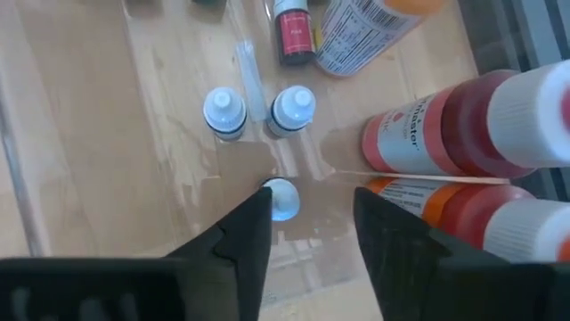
Question: how far ahead along the gripper direction is the small bottle at pixel <224, 105>
Use inches. Return JSON.
Answer: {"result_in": 0.8}

Question: How far does the cap at pixel <529, 105> sit from the gripper fingertips in inches? Return JSON.
Answer: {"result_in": 2.8}

Question: to point at the small bottle at pixel <224, 105> how must the gripper move in left right and up down
Use inches. Return JSON. Use signs: + is right and down.
Answer: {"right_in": -1.3, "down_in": -1.4}

